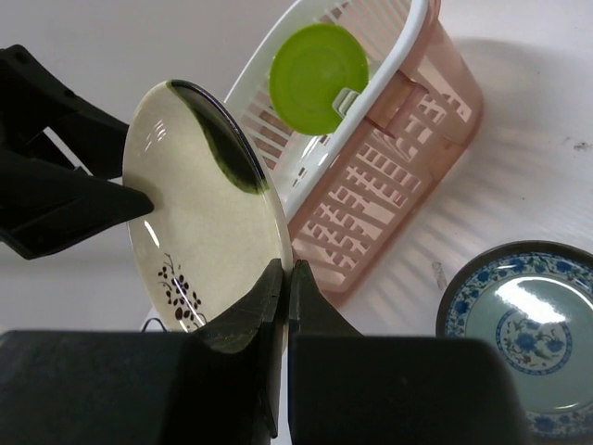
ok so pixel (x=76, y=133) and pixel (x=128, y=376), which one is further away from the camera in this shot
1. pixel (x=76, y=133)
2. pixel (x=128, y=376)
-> 1
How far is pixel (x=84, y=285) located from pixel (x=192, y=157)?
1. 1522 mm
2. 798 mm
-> 2
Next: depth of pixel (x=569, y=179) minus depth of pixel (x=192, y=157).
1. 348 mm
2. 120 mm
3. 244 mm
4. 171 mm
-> 2
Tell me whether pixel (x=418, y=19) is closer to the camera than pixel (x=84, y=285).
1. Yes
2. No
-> 1
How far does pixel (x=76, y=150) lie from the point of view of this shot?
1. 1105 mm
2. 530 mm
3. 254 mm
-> 3
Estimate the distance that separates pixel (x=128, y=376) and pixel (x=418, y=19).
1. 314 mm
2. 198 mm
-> 1
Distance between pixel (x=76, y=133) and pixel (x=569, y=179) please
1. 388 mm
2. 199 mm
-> 1
